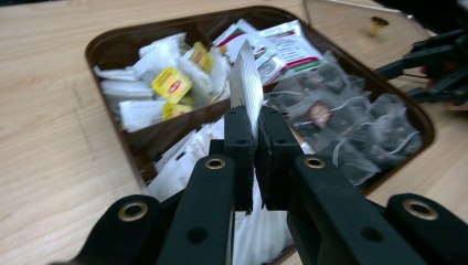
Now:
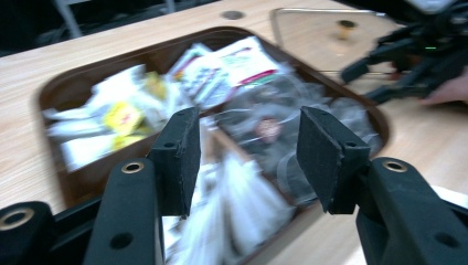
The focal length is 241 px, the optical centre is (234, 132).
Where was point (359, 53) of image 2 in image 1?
[387, 53]
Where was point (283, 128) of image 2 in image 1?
[331, 115]
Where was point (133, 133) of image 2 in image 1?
[180, 101]
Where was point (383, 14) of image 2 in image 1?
[411, 16]
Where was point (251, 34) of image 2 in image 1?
[295, 18]
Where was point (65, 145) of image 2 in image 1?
[121, 105]
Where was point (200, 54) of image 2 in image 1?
[244, 31]
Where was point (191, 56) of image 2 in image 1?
[235, 32]
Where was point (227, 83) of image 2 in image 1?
[274, 64]
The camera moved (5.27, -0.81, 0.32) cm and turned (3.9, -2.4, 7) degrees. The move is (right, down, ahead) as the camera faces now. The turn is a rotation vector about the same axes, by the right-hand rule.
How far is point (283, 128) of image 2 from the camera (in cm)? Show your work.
In image 1: (331, 115)
Lens distortion: small
With the camera's turn undone = (331, 115) rotated by (-3.9, 2.4, -7) degrees = (341, 119)
Disparity in x = 341 - 283 = 58 px
Pixels from centre = 341 - 234 = 107 px
Depth = (focal length × move right - pixels from centre × move ahead) / disparity = (241 × 5.27 - 107 × 0.32) / 58 = (1270.07 - 34.24) / 58 = 1235.83 / 58 = 21.3 cm
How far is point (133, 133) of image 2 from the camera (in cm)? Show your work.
In image 1: (180, 101)
Lens distortion: small
With the camera's turn undone = (180, 101) rotated by (-3.9, 2.4, -7) degrees = (188, 124)
Disparity in x = 188 - 133 = 55 px
Pixels from centre = 188 - 234 = -46 px
Depth = (focal length × move right - pixels from centre × move ahead) / disparity = (241 × 5.27 - (-46) × 0.32) / 55 = (1270.07 - (-14.72)) / 55 = 1284.79 / 55 = 23.4 cm
